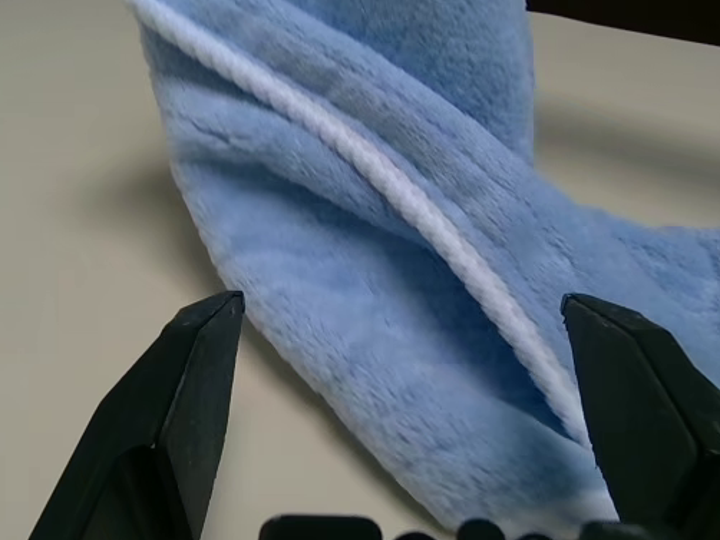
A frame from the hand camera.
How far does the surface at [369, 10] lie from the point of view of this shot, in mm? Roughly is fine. 163
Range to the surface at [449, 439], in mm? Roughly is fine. 145
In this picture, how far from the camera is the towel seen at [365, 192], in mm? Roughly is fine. 153
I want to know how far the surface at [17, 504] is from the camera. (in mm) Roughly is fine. 139
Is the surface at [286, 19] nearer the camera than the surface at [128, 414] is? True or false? False
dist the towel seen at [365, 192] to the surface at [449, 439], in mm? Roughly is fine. 68
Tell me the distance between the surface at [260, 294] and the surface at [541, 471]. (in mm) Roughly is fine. 89
